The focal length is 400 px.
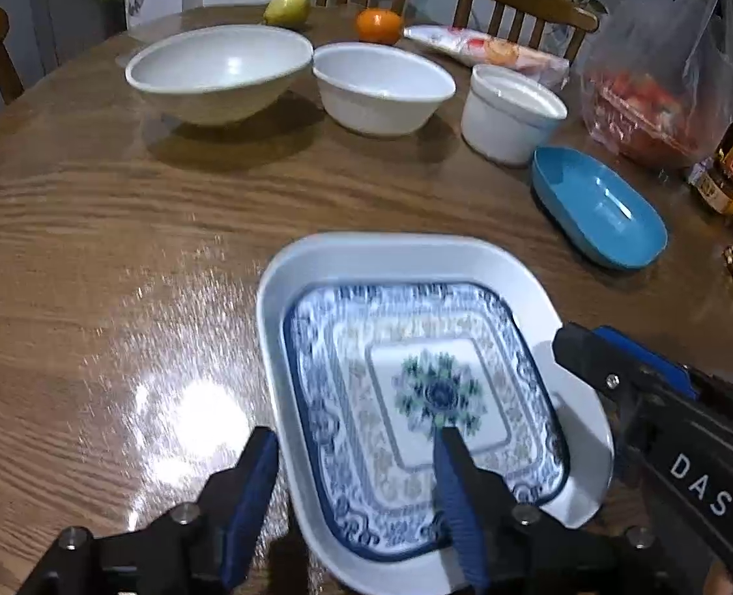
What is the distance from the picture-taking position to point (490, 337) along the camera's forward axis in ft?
0.632

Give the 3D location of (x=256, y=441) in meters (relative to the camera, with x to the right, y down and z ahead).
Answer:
(-0.032, 0.041, 0.106)

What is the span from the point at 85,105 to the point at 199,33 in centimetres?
14.0

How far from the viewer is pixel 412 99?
25.1cm

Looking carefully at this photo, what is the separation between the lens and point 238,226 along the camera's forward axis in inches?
8.66

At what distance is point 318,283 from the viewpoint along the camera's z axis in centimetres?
18.4

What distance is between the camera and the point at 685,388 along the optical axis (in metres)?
0.118

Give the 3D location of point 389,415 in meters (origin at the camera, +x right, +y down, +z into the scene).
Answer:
(0.010, 0.049, 0.159)

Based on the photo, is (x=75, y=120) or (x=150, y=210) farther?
(x=75, y=120)

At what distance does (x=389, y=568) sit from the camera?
0.122 meters

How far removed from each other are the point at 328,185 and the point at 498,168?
0.490ft

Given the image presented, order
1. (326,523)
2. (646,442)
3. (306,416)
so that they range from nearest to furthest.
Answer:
(646,442) < (326,523) < (306,416)

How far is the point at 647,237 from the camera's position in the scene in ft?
0.930

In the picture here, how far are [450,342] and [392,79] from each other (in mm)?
261

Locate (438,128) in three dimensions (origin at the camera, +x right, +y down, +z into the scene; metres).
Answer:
(0.063, -0.151, 0.330)

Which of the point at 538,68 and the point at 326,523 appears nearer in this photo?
the point at 326,523

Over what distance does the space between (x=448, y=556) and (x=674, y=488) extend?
9.3 centimetres

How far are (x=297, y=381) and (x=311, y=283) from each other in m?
0.047

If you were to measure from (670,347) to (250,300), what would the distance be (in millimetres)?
288

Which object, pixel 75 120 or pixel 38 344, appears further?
pixel 75 120

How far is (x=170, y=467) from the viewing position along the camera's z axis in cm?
13.8

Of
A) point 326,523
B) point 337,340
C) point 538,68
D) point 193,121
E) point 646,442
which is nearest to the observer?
point 646,442

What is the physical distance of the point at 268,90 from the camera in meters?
0.236
